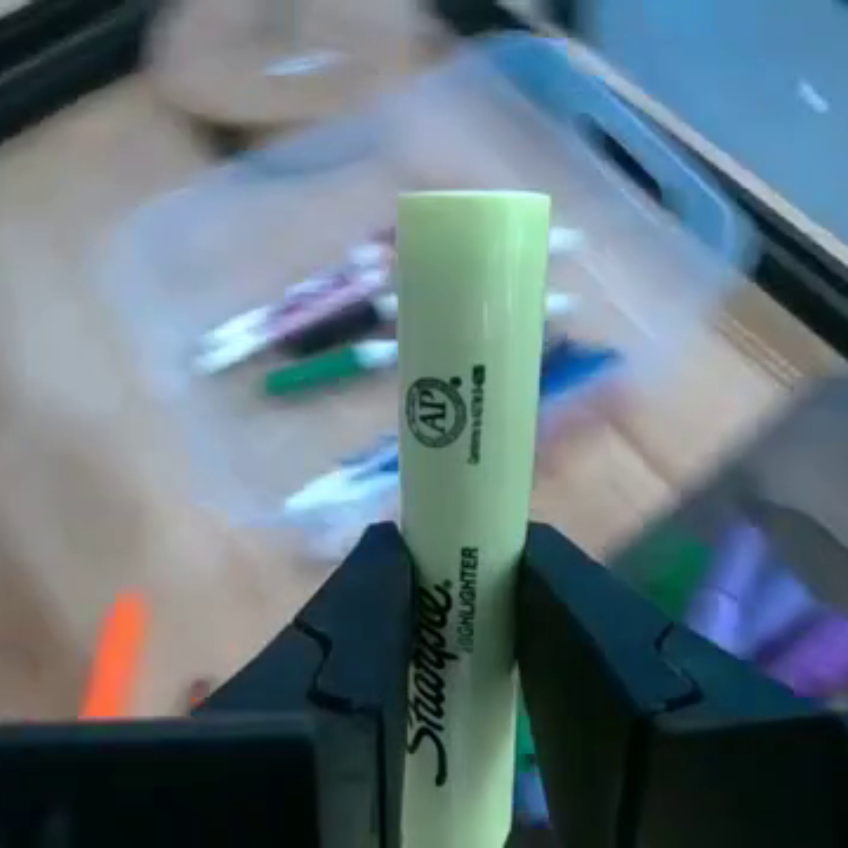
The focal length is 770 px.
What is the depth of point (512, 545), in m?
0.087
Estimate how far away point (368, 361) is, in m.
0.327
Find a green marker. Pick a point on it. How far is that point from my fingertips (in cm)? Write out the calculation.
Where the fingertips would meet: at (468, 556), depth ≈ 10.9 cm
Green marker: at (469, 248), depth ≈ 7.7 cm
Ahead = object depth - fingertip depth = 7.7 - 10.9 = -3.2 cm
Right of the fingertips ≈ -0.3 cm
Down from the fingertips ≈ -3.7 cm
Total distance = √(ahead² + right² + down²) = √((-3.2)² + (-0.3)² + (-3.7)²) = 4.9 cm
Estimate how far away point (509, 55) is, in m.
0.392
